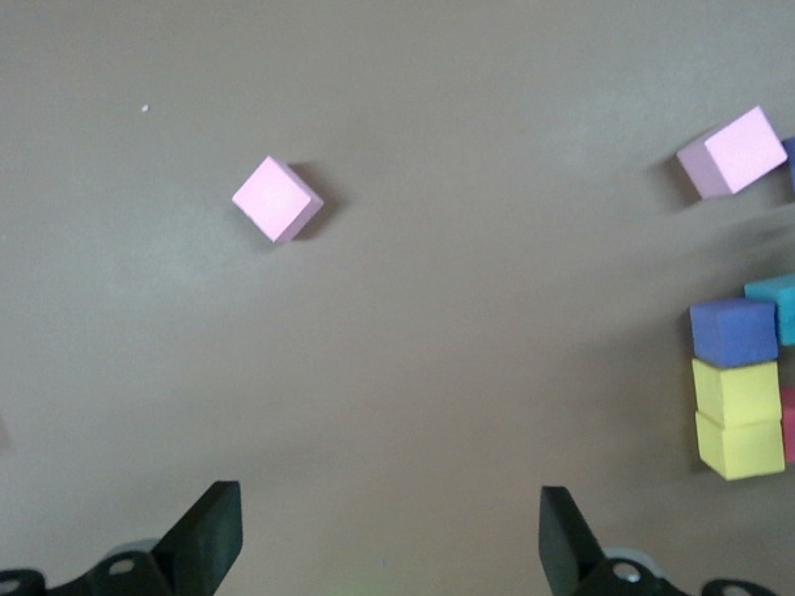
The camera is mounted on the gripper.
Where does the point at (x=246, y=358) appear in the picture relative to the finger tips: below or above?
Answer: above
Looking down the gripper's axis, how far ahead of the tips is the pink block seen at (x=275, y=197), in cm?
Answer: 36.8
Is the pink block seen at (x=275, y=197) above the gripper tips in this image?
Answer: yes
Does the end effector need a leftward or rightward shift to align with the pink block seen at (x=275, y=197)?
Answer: left
